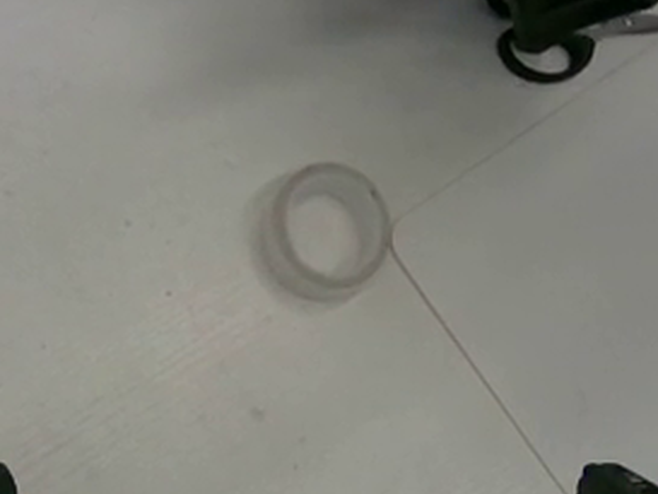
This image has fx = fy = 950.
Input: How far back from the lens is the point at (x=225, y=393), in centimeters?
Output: Approximately 35.2cm.
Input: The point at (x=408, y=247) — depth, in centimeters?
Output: Approximately 39.9cm.
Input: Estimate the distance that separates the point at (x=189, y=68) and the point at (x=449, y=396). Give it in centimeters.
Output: Approximately 17.0cm.
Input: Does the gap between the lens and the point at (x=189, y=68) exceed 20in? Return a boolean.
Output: False
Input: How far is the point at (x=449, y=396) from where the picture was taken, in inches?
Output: Approximately 15.0in.
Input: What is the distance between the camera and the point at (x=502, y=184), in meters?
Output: Approximately 0.425m.
